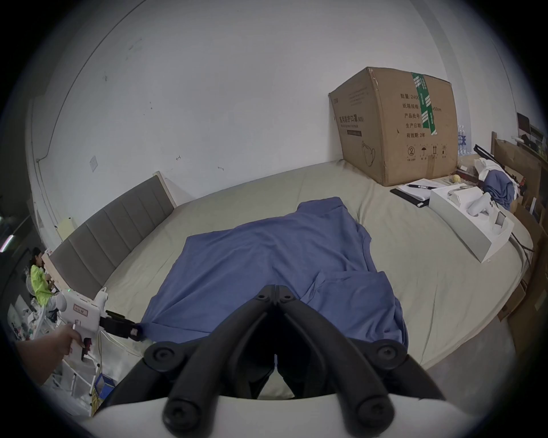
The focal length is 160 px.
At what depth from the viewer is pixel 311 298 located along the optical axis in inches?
10.95

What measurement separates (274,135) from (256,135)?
0.411ft

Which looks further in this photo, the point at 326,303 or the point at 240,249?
the point at 240,249

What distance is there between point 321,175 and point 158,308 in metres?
0.943

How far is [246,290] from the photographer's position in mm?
341

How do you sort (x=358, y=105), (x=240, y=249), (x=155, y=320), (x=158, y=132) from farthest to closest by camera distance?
(x=158, y=132) → (x=358, y=105) → (x=240, y=249) → (x=155, y=320)

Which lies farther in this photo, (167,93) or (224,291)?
(167,93)

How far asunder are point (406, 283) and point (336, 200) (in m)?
0.350

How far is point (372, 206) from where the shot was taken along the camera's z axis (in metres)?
0.479

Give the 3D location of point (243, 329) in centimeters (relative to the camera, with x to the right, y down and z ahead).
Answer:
(-1.4, 5.0, 6.2)

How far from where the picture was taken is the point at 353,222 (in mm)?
419

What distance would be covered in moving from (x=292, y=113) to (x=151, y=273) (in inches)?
47.75

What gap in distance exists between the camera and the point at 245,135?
105.2 centimetres

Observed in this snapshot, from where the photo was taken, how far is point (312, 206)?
0.545 metres

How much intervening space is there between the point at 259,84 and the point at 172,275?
3.945 ft

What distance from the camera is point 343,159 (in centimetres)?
105.6

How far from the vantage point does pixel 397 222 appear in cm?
37.8

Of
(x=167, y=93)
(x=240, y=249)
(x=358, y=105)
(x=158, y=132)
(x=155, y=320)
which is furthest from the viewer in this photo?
(x=158, y=132)

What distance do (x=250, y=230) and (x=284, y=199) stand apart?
0.236 meters

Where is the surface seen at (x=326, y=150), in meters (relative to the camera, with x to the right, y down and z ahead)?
(0.384, -0.499, 1.075)

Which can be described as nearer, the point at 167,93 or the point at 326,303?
the point at 326,303

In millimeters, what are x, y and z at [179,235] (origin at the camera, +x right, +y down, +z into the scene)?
(-468, 83, 720)

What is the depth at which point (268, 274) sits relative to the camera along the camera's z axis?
364 mm
